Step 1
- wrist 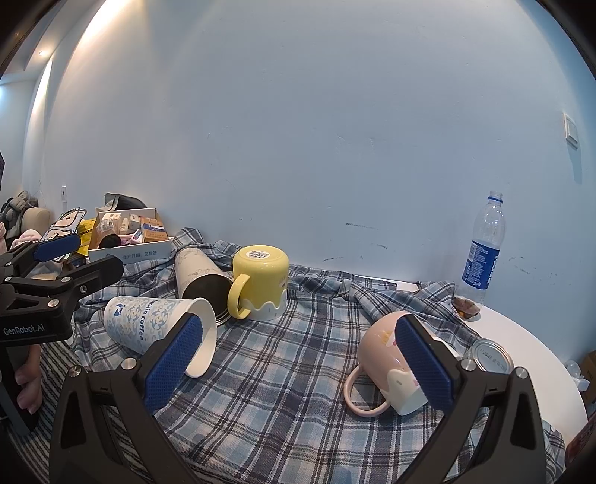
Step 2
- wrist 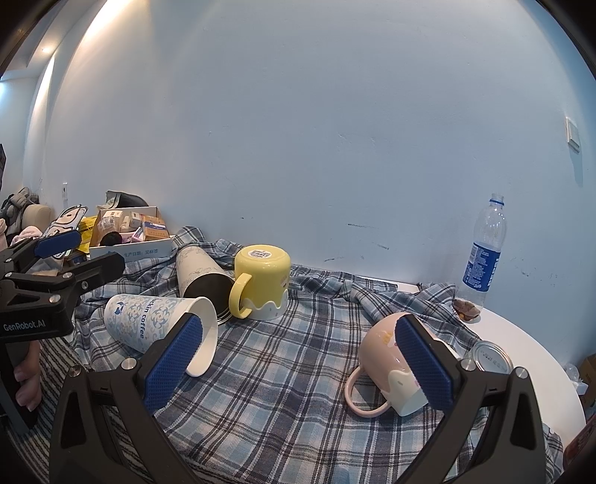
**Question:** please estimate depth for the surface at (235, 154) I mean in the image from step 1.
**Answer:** 47.6 cm

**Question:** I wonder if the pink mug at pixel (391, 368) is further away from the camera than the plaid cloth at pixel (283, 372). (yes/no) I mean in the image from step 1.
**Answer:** no

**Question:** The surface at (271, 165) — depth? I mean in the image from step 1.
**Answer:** 46.8 cm

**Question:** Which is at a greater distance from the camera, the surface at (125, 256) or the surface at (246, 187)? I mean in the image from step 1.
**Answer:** the surface at (246, 187)

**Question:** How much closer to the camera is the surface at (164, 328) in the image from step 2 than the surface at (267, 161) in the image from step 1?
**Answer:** 28.7 cm

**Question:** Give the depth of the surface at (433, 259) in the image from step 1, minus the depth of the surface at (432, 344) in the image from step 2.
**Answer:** 37.6 cm

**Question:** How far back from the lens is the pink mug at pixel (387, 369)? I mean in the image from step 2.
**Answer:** 17.8 cm

